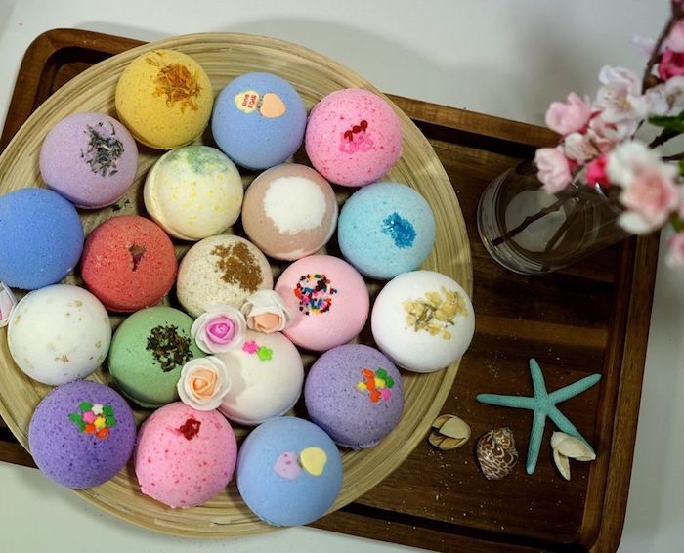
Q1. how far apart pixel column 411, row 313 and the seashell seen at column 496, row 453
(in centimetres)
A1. 12.9cm

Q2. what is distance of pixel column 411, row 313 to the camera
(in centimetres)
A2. 64.1cm

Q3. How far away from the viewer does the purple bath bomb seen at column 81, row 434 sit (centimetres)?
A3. 60.4cm

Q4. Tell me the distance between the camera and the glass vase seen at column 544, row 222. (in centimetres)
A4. 71.4cm

